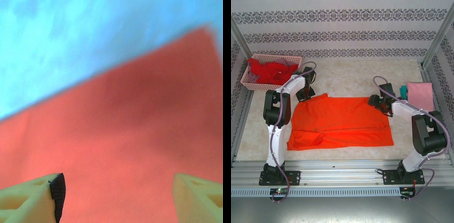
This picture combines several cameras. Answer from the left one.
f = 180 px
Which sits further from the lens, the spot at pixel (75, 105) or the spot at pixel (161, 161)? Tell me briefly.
That would be the spot at pixel (75, 105).
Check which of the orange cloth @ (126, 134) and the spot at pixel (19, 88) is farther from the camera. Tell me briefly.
The spot at pixel (19, 88) lies farther out.
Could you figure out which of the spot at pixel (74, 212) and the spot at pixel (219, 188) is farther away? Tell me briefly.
Looks like the spot at pixel (74, 212).
